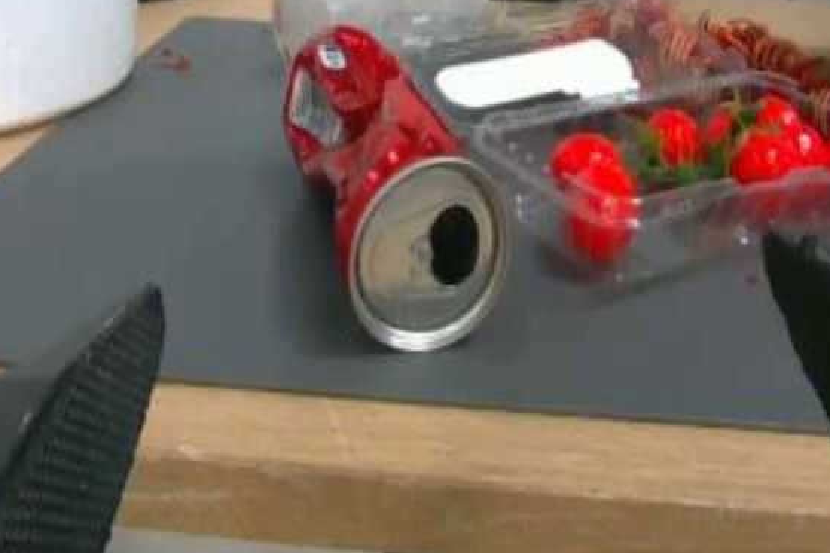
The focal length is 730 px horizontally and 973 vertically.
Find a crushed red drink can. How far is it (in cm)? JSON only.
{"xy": [421, 220], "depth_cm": 22.8}
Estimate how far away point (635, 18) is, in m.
0.464
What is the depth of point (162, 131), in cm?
38.8
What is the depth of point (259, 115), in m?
0.417
